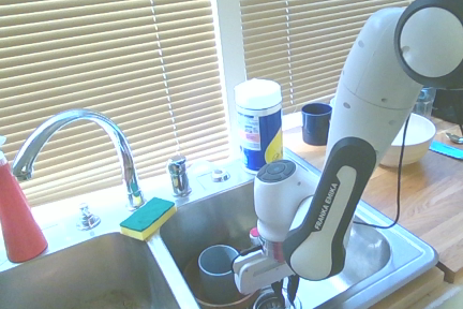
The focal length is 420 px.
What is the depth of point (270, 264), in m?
0.80
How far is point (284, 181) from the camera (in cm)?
69.5
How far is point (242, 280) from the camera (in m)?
0.78
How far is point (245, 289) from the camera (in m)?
0.79
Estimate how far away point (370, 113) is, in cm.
53.6
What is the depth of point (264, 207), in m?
0.72
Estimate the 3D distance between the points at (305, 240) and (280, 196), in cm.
11.0
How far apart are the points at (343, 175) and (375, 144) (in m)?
0.06
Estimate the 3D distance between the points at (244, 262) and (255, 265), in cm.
2.0
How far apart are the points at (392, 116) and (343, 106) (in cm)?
6.3
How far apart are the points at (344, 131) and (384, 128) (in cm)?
5.1
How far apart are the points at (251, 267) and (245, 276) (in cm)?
2.0
